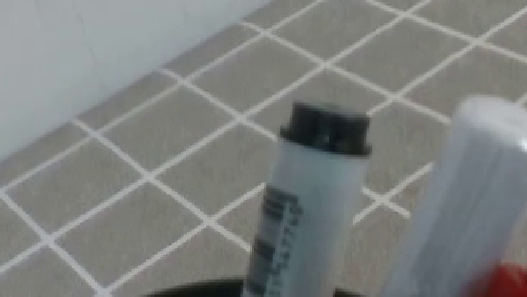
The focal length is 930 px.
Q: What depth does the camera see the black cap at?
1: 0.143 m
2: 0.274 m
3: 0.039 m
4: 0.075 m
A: 1
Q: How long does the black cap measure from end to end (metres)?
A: 0.012 m.
